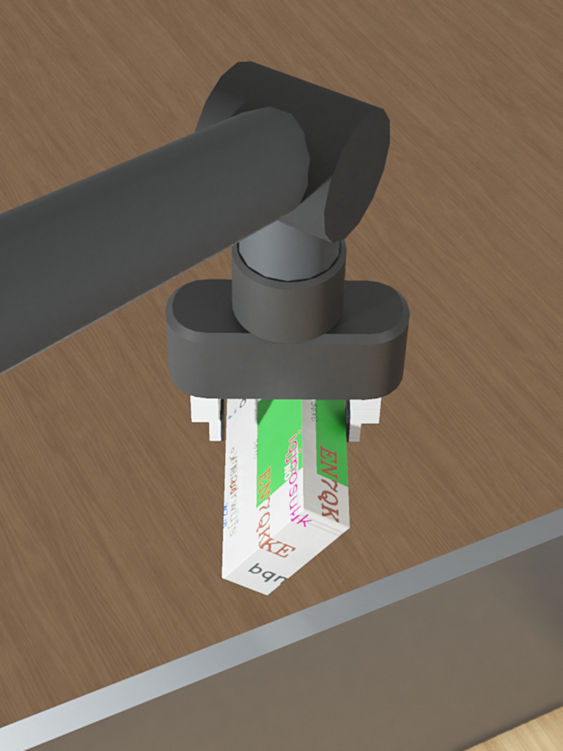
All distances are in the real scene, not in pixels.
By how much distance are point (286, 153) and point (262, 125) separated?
0.061ft

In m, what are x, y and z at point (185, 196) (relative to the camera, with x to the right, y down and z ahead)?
(-0.043, -0.081, 0.703)

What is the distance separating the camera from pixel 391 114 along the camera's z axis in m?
3.52

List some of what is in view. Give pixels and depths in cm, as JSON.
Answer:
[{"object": "box", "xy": [282, 487], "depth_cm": 97.4}]

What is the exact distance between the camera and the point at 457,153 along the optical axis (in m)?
3.42

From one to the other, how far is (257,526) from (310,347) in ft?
0.43

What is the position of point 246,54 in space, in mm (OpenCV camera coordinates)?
(-82, -758, 3668)

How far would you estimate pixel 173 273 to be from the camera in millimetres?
706

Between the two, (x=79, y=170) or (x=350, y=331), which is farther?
(x=79, y=170)

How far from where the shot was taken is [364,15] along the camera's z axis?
3.84 meters

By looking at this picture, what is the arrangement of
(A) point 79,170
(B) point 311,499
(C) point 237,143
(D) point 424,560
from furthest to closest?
(A) point 79,170, (D) point 424,560, (B) point 311,499, (C) point 237,143

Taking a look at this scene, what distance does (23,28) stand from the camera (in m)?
3.69

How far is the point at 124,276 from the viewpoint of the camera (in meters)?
0.66

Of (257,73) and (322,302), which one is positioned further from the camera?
(322,302)

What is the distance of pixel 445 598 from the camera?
3.363 feet

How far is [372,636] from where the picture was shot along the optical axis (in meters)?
1.01

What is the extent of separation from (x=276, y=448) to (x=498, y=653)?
0.25m

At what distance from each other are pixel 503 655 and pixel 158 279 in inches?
21.08
